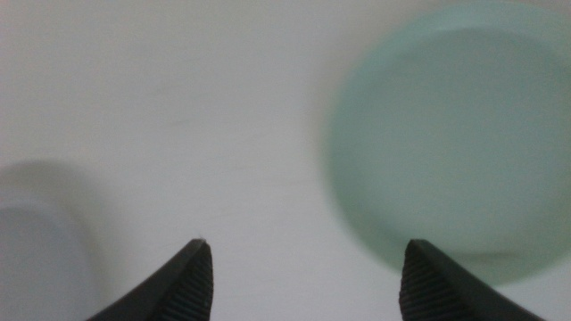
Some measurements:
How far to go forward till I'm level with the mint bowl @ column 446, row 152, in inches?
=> 6.4
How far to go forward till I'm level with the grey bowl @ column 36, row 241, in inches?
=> 7.2
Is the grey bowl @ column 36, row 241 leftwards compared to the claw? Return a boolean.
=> True
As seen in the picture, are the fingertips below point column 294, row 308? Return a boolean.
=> False
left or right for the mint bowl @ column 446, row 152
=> right
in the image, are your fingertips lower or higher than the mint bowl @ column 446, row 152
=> Lower
